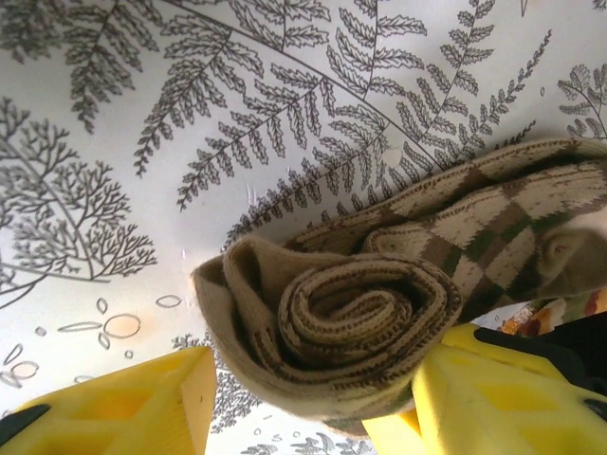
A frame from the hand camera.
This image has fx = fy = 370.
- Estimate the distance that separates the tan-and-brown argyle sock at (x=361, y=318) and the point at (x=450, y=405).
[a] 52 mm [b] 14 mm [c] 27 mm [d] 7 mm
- [c] 27 mm
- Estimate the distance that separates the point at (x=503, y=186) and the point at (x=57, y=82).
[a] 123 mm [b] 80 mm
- [a] 123 mm
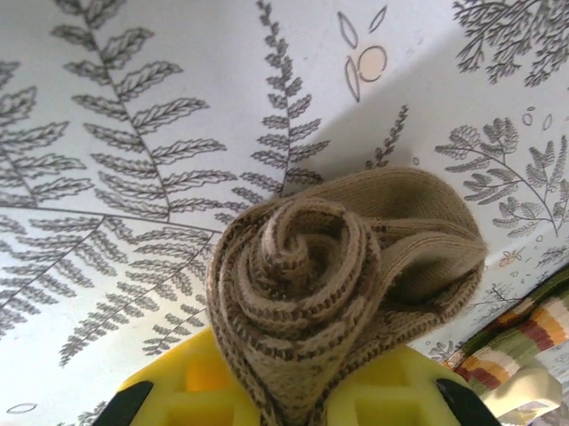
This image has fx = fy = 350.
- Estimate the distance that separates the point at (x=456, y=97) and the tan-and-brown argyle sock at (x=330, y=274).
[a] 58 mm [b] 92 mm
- [a] 58 mm
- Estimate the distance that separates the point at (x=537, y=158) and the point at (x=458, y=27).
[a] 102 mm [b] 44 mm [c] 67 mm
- [c] 67 mm
